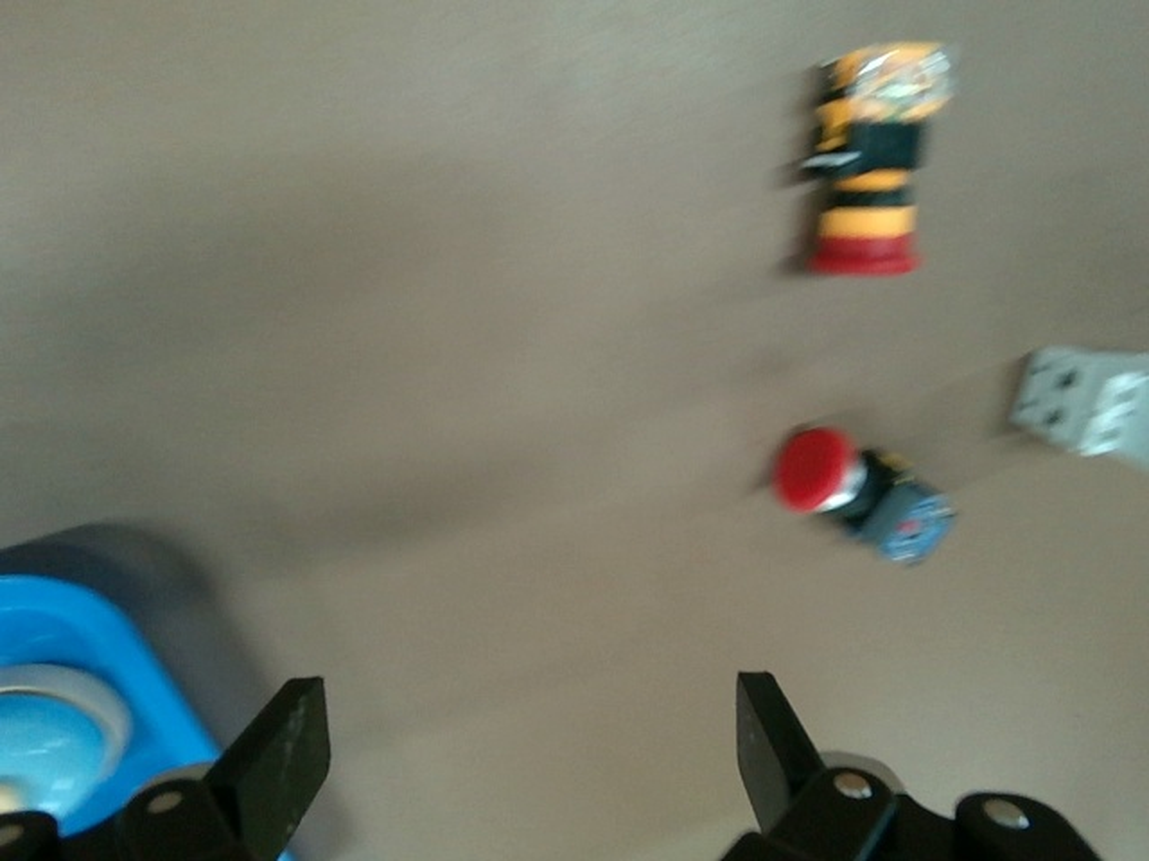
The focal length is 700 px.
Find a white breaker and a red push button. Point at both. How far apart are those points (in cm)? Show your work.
White breaker: at (1085, 397), depth ≈ 29.4 cm
Red push button: at (862, 494), depth ≈ 29.8 cm
Difference in the image plane ≈ 10.4 cm
Depth difference = 29.8 − 29.4 = 0.4 cm
Total distance = √(difference in the image plane² + depth difference²) = √(10.4² + 0.4²) = 10.4 cm
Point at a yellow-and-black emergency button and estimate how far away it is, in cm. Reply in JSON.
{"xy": [869, 162], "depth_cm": 24.2}
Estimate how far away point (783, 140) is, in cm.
26.0
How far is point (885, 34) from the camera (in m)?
0.253
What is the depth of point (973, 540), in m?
0.356
